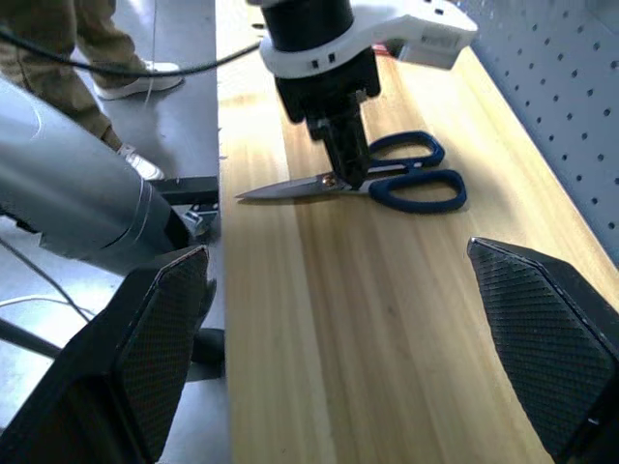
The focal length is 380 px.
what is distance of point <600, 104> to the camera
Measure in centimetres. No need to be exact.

It's roughly 30 cm from the lens.

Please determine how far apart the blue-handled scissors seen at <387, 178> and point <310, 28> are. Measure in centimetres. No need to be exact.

Straight line: 15 cm.

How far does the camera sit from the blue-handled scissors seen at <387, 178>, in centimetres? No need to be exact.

Roughly 31 cm.

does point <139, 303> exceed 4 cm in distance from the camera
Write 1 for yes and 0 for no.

1

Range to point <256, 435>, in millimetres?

Its depth is about 204 mm.

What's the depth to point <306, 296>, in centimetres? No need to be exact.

Maybe 25 cm.

